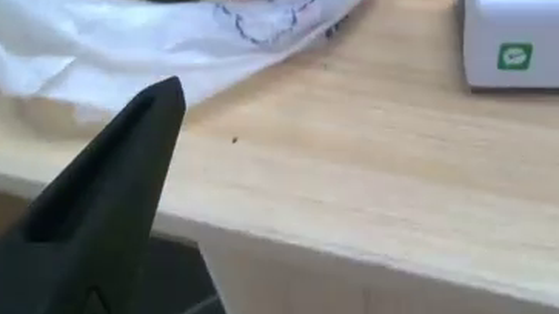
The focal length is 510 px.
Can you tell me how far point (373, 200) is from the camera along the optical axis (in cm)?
25.9

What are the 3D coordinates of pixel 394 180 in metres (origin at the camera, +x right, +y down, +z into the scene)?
(0.062, 0.013, 0.265)

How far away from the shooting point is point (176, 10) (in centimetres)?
33.8

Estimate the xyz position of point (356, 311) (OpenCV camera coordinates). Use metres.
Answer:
(0.044, 0.086, 0.286)

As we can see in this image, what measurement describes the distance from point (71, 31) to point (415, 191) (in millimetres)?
222

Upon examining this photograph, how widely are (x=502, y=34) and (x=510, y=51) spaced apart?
0.039ft

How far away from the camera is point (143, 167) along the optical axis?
102 mm

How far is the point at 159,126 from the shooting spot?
0.363 ft

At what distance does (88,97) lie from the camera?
30.2 centimetres

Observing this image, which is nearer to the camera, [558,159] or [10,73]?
[558,159]

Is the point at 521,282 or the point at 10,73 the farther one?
the point at 10,73

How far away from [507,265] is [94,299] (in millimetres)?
196

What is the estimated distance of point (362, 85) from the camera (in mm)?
315

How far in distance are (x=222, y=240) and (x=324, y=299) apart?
0.218 ft

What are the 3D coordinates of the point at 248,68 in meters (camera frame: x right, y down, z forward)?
(-0.017, -0.054, 0.310)

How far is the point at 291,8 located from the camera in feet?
1.058

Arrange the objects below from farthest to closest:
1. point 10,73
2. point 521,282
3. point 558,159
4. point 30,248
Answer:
1. point 10,73
2. point 558,159
3. point 521,282
4. point 30,248

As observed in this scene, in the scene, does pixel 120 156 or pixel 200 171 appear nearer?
pixel 120 156

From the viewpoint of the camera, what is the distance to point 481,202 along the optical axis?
24.8 cm

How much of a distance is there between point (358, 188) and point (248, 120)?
0.272 ft

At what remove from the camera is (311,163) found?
11.02 inches

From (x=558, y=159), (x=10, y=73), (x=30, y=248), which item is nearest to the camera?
(x=30, y=248)

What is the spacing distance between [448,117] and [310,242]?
11.2cm
